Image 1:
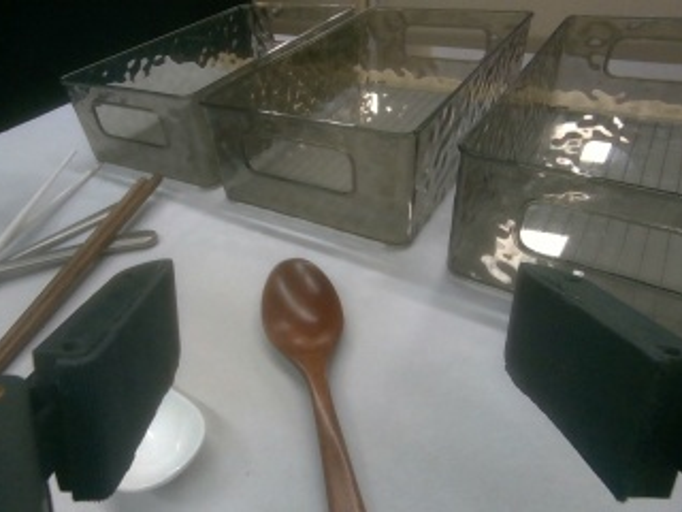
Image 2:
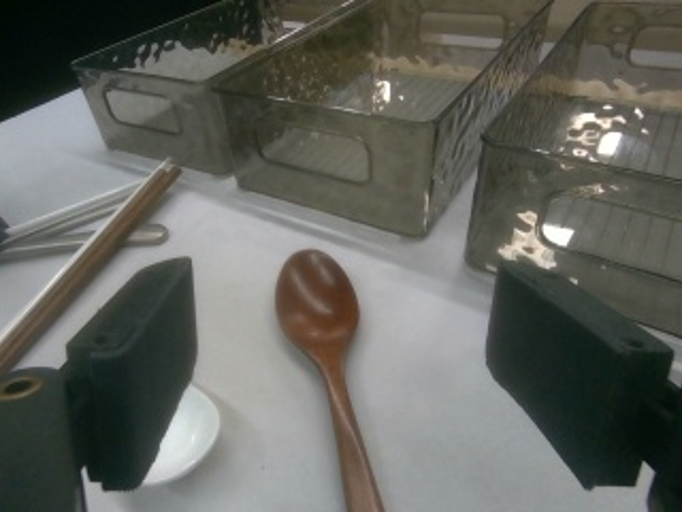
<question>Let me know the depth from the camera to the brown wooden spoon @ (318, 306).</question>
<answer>roughly 22.5 centimetres</answer>
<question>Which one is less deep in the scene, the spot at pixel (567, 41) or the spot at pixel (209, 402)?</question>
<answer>the spot at pixel (209, 402)</answer>
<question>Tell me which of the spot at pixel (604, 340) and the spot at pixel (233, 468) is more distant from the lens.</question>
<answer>the spot at pixel (233, 468)</answer>
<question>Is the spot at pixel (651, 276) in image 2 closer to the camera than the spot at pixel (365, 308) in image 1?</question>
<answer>yes</answer>
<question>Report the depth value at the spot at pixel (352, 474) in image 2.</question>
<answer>roughly 17.3 centimetres</answer>
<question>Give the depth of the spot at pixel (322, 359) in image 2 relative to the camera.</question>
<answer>roughly 21.0 centimetres</answer>
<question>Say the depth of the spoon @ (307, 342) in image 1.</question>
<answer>roughly 22.0 centimetres</answer>
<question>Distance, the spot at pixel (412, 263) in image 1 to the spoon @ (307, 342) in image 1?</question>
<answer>roughly 9.2 centimetres</answer>
